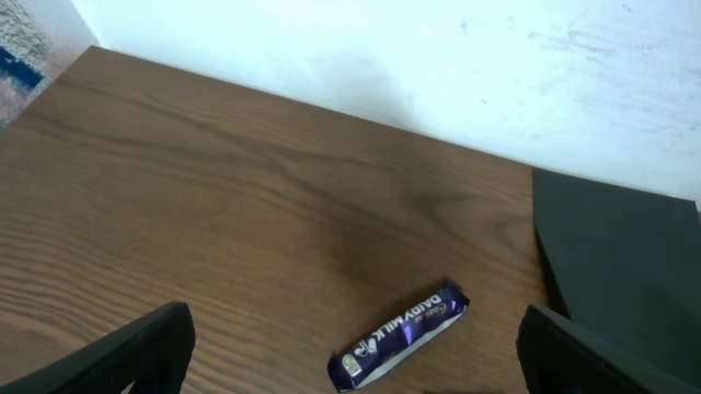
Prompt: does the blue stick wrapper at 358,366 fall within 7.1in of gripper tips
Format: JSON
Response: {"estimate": false}

